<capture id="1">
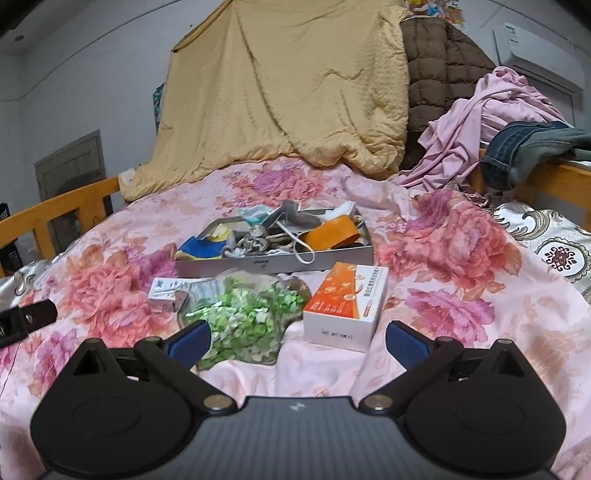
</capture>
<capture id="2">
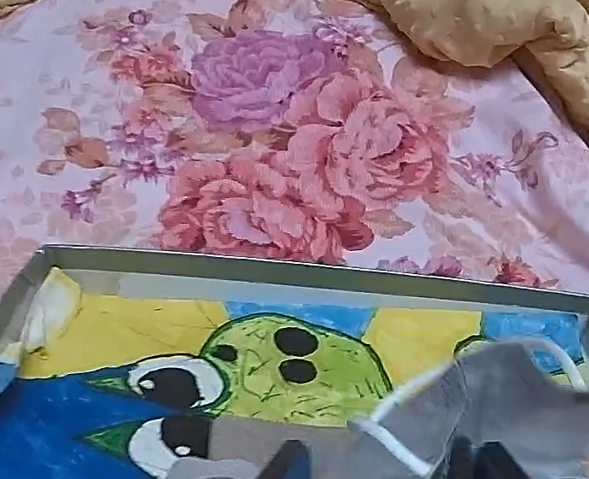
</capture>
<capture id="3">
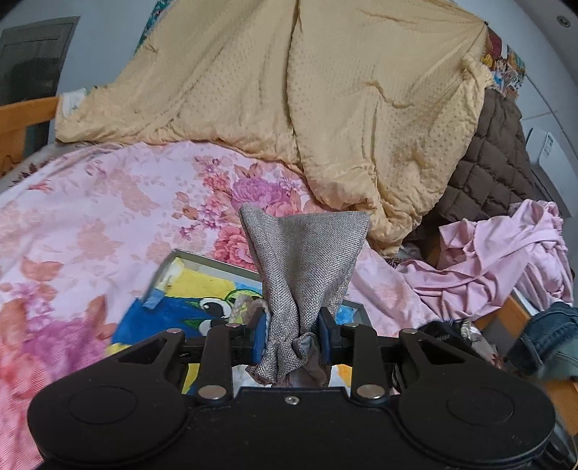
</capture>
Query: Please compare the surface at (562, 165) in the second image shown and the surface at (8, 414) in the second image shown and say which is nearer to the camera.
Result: the surface at (8, 414) in the second image shown
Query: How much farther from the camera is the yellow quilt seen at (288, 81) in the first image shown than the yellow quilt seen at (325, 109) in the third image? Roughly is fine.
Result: 254 mm
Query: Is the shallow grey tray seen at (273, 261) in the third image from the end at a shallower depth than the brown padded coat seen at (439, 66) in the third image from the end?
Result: yes
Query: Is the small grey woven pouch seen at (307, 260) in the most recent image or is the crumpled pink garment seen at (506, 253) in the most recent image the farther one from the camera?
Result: the crumpled pink garment
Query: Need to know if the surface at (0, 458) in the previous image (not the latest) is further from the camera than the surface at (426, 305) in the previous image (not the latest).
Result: no
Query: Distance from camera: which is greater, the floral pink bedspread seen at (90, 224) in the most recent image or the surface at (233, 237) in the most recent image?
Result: the surface at (233, 237) in the most recent image
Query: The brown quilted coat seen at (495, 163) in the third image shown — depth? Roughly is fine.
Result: 592 mm
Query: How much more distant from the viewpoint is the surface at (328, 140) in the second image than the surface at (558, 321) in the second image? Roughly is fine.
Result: 127 mm
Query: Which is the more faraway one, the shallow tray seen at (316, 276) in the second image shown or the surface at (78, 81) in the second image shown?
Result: the surface at (78, 81) in the second image shown
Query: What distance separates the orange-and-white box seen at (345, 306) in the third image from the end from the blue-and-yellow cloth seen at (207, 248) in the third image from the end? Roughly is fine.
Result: 392 mm
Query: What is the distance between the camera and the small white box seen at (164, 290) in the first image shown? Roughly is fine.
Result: 367 mm
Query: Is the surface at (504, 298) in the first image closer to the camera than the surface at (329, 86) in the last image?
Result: yes
